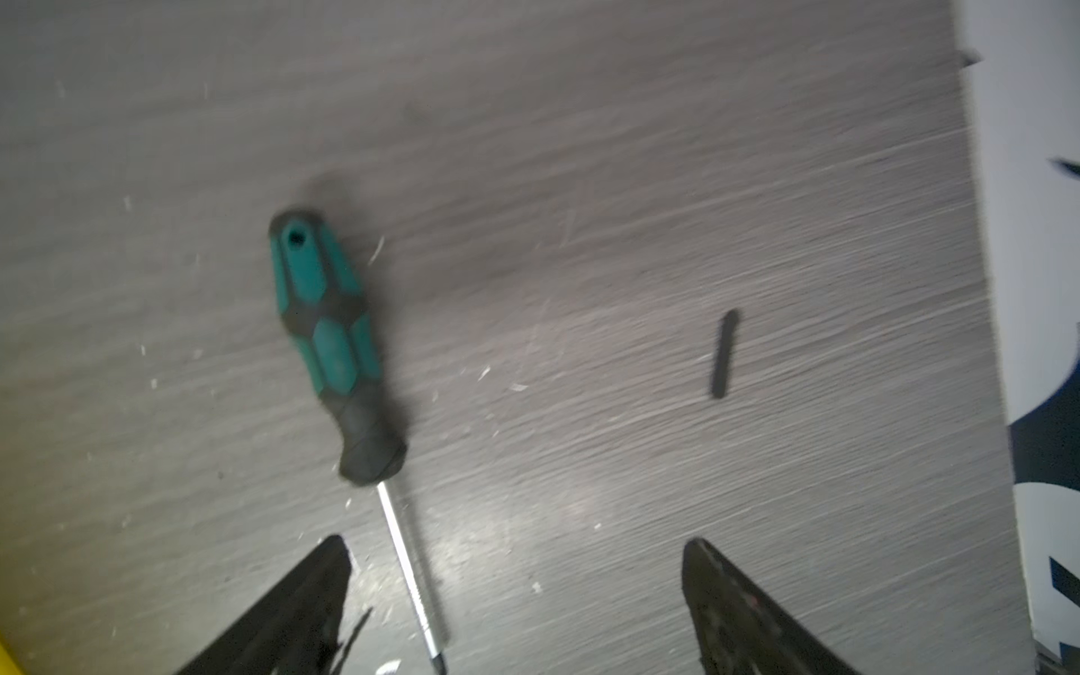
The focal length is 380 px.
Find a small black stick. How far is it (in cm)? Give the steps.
Location: (725, 352)
Edges: (715, 398), (732, 309)
Size in pixels = sqrt((732 - 715)^2 + (398 - 309)^2) = 91 px
Actual size: about 4.4 cm
Distance from the camera = focal length * actual size / size in pixels = 380 * 4.4 / 91 = 18.4 cm
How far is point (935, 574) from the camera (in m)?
0.217
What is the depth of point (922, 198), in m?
0.203
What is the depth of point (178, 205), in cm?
16.1
